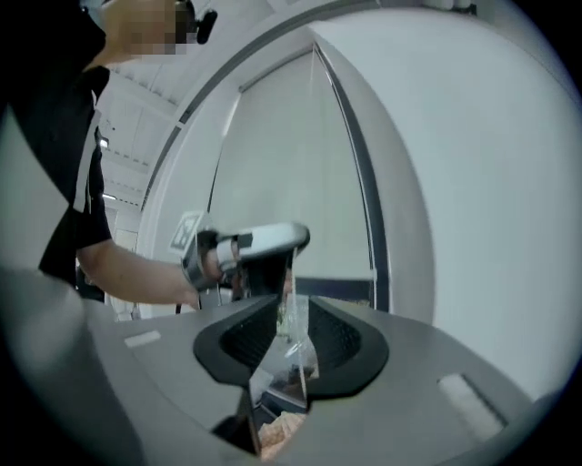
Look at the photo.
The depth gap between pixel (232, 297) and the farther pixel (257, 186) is 32.0 cm.
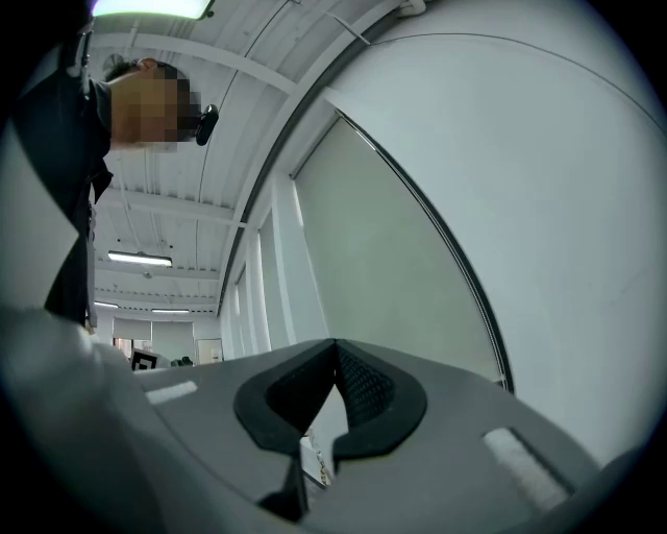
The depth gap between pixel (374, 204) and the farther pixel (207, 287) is 252.2 cm.
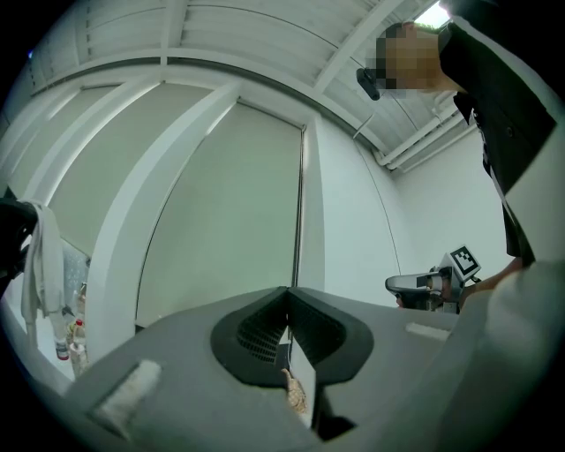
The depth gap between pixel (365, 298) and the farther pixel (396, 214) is 53.9 cm.
